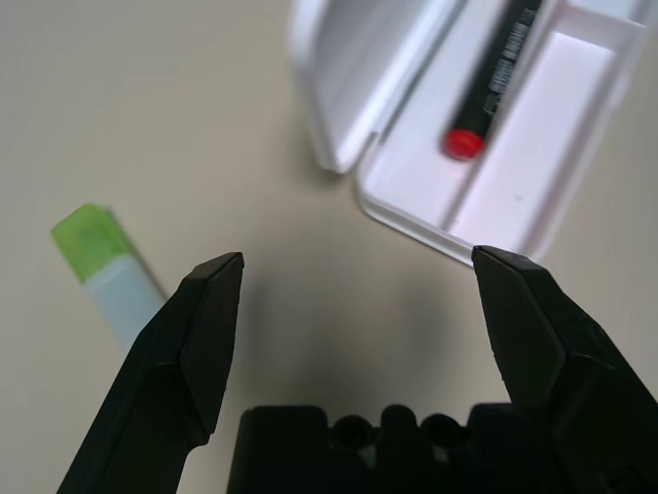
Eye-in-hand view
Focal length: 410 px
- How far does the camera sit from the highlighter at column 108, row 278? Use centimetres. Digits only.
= 19
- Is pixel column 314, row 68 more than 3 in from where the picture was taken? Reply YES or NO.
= YES
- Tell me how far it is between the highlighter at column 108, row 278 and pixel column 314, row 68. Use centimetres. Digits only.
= 14
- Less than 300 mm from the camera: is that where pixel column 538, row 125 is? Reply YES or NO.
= YES
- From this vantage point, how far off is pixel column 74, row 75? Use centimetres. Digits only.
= 23
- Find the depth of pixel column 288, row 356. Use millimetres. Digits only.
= 177
